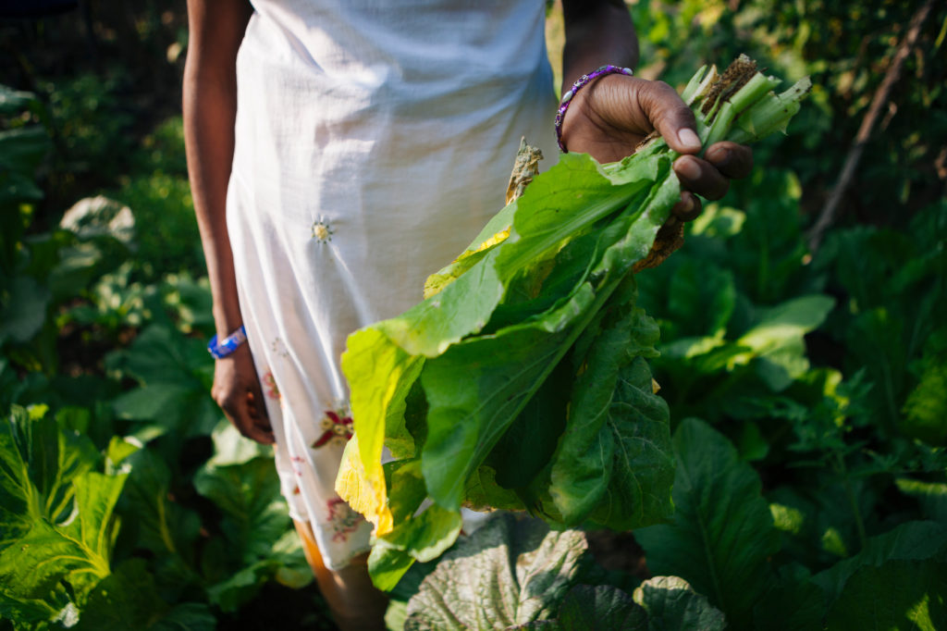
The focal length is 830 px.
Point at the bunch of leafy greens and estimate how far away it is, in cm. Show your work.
Location: (534, 352)
Endpoints: (374, 580), (749, 61)
Size in the image = √((749 − 374)² + (580 − 61)²) = 640 px
Physical size ≈ 41.3 cm
Depth = focal length × physical size ÷ size in the image = 830 × 41.3 ÷ 640 = 53.6 cm
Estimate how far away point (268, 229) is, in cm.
72.8
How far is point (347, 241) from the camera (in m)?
0.698
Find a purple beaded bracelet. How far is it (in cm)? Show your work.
Location: (576, 89)
Endpoints: (556, 142), (609, 64)
Size in the image = √((609 − 556)² + (142 − 64)²) = 94 px
Physical size ≈ 7.2 cm
Depth = focal length × physical size ÷ size in the image = 830 × 7.2 ÷ 94 = 63.6 cm
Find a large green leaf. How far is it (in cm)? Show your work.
Location: (616, 432)
Endpoints: (609, 526), (627, 305)
Size in the image = √((627 − 609)² + (526 − 305)²) = 222 px
Physical size ≈ 14.7 cm
Depth = focal length × physical size ÷ size in the image = 830 × 14.7 ÷ 222 = 55.0 cm
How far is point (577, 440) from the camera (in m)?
0.516
